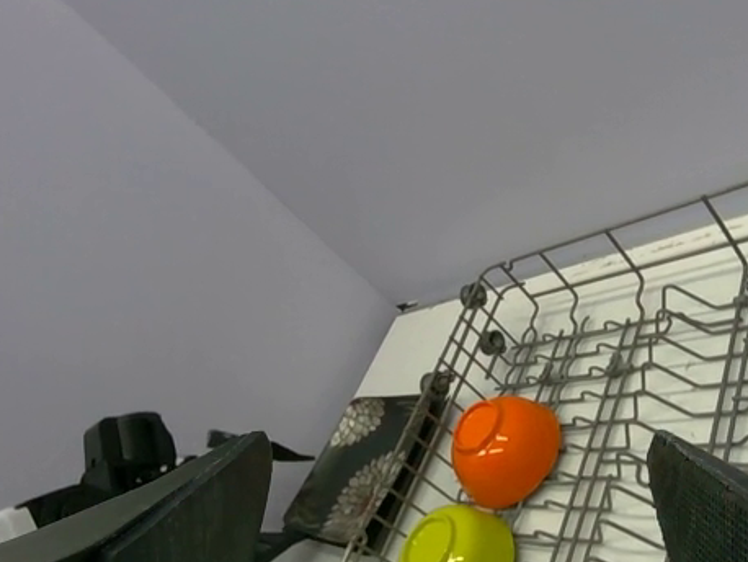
the orange bowl near (507, 435) left-right relation to gripper: Right
the yellow-green bowl near (459, 553) distance from fingertips: 0.40 m
